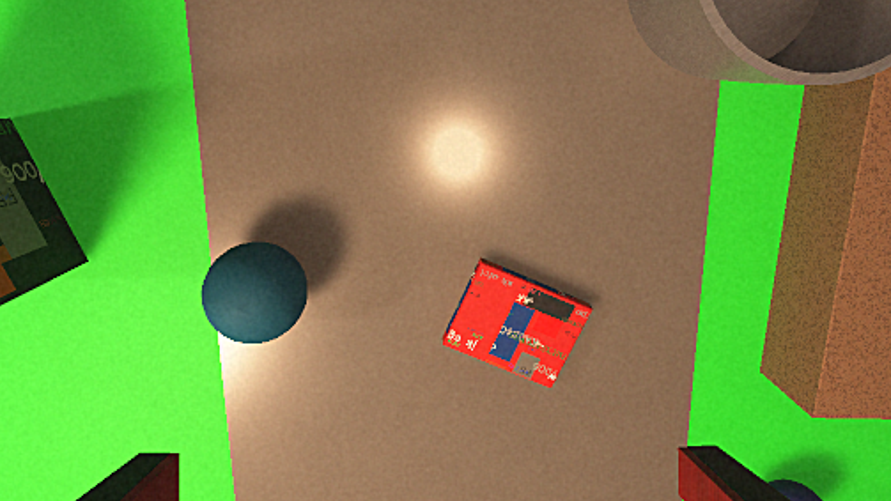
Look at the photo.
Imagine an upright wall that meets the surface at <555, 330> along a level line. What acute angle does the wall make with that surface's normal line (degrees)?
Approximately 0°.
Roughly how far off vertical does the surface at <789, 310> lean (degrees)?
Approximately 0°.
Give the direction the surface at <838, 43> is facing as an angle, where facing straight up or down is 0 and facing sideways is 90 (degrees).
Approximately 88°.
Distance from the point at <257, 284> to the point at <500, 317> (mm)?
Approximately 142 mm.
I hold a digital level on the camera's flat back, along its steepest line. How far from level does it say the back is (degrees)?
Approximately 17°.
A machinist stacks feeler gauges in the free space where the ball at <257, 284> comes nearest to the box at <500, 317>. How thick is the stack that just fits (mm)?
Approximately 86 mm.
